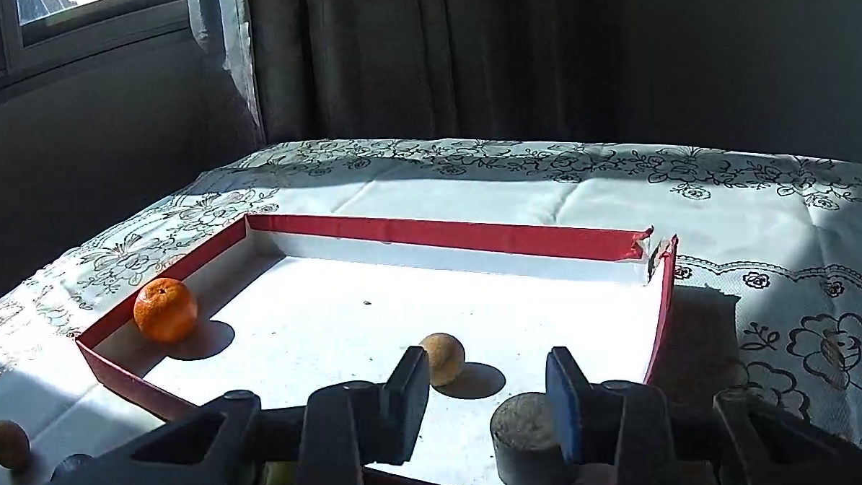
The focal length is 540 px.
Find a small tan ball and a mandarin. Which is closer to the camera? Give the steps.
Small tan ball: at (446, 354), depth ≈ 25.2 cm
Mandarin: at (166, 308), depth ≈ 29.0 cm
Compare the depths: 25.2 < 29.0
Closer to the camera: small tan ball
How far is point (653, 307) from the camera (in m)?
0.27
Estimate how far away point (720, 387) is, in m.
0.23
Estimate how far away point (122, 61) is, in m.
0.73
